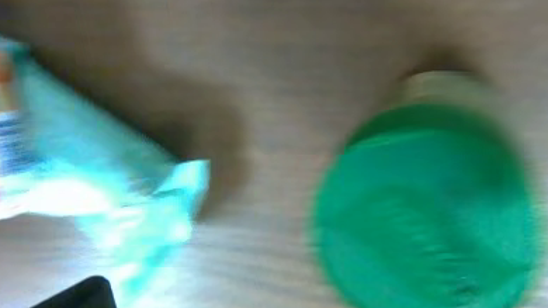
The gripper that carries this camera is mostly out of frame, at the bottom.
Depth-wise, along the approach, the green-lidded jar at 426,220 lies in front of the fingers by 1.9 cm.
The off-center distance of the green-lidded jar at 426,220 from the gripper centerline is 2.1 cm to the right.
